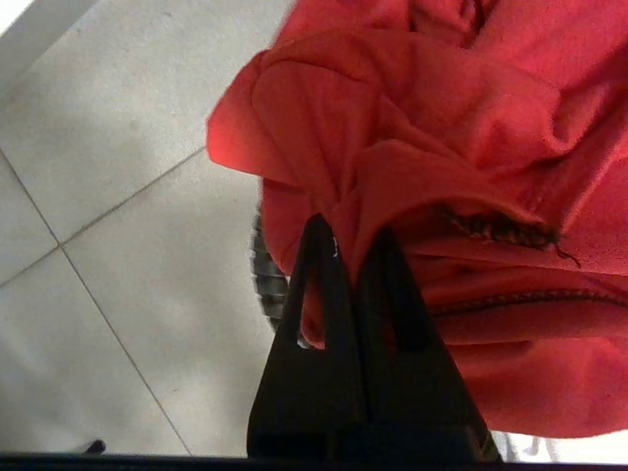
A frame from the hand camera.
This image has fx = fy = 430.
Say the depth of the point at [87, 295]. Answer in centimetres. 73.3
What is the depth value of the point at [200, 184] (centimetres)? 64.0
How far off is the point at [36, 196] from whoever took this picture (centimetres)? 71.9
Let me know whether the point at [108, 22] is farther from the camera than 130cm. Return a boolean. false
